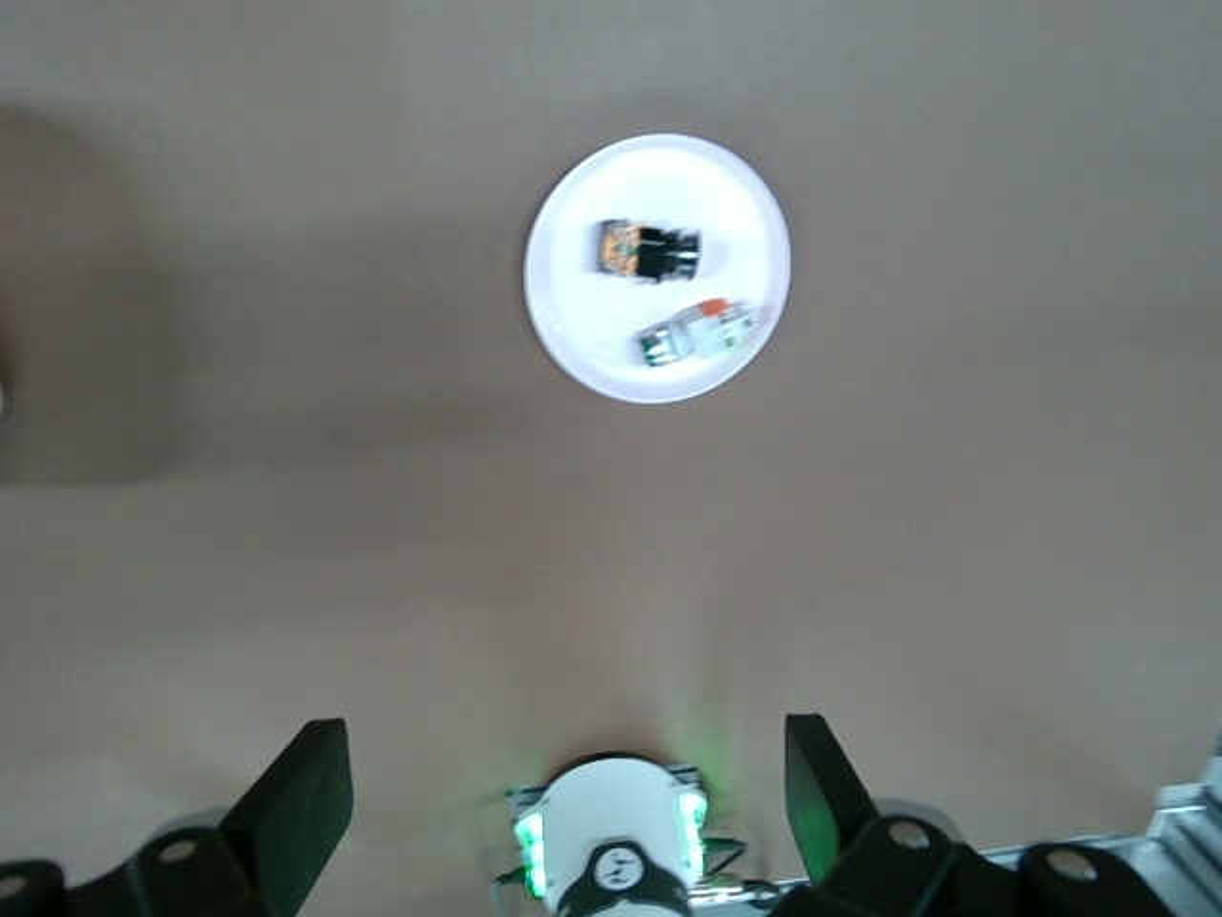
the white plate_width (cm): 19
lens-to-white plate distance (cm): 50
